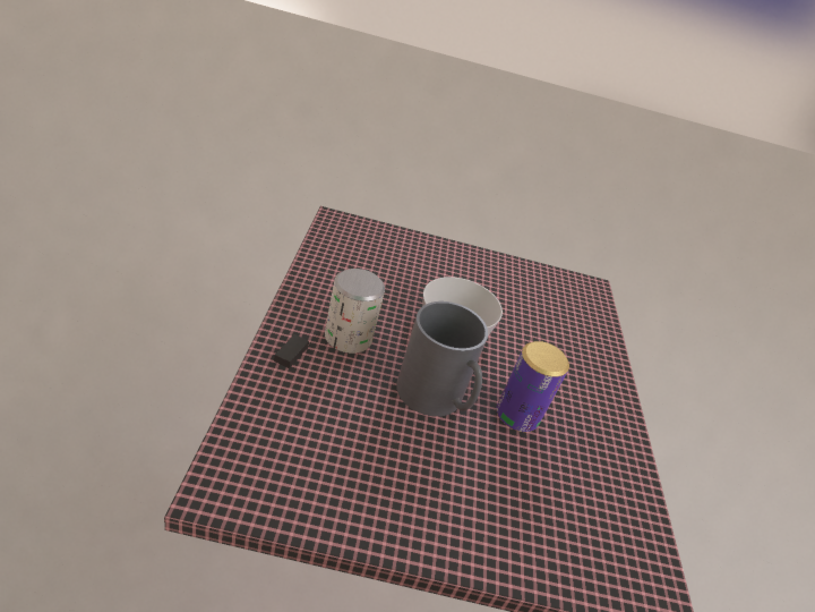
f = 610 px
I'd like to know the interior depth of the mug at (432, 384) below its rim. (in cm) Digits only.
12.4
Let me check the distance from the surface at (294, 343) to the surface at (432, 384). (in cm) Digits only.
21.5
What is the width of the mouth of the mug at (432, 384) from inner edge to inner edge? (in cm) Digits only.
9.1
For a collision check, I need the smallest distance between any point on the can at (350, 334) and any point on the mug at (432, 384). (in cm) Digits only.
6.5
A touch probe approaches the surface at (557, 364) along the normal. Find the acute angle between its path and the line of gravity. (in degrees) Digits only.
0
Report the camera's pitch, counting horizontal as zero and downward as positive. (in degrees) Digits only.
37
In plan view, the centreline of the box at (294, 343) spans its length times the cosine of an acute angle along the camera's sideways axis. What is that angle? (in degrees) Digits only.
67
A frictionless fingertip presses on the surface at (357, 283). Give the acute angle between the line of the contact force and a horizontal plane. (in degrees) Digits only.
90
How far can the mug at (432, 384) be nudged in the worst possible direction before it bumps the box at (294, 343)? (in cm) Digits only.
14.1
